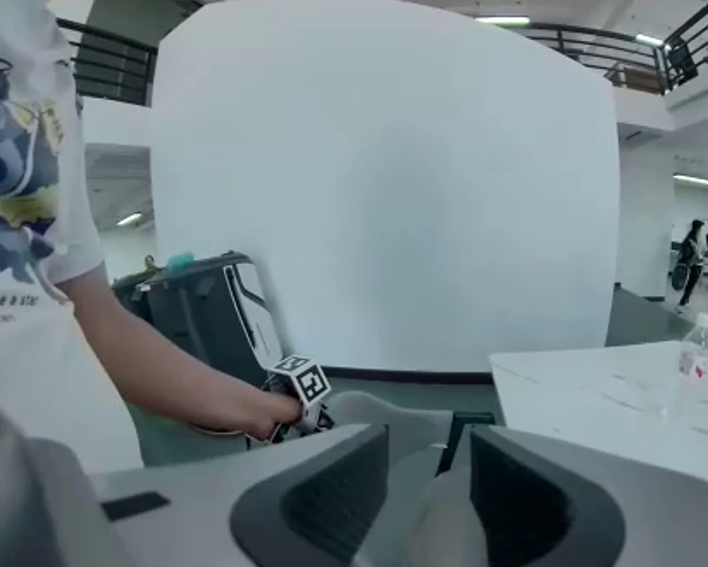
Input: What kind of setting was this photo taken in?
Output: A large indoor hall with upper-level railings
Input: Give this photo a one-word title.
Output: Handheld
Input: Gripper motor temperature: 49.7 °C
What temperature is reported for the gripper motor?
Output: The gripper motor temperature is 49.7 °C.
Input: Between the table at [657, 397] and point [281, 102], how far is it?
Output: About 2.50 m apart.
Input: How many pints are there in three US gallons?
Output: 24 US pints
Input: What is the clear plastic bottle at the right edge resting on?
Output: The bottle is on a white table with a marble-like top.
